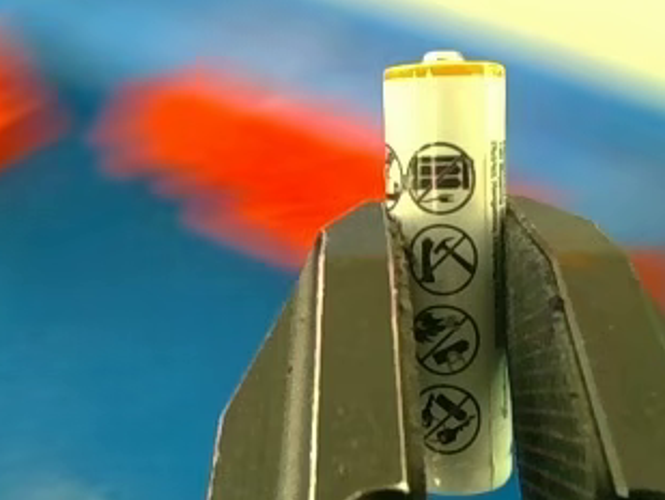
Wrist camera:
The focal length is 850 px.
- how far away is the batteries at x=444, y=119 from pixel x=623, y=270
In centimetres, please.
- about 2.4 centimetres
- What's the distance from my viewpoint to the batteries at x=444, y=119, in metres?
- about 0.089 metres
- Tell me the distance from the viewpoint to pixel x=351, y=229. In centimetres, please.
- about 8.7 centimetres
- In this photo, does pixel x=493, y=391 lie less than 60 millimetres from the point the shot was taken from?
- no
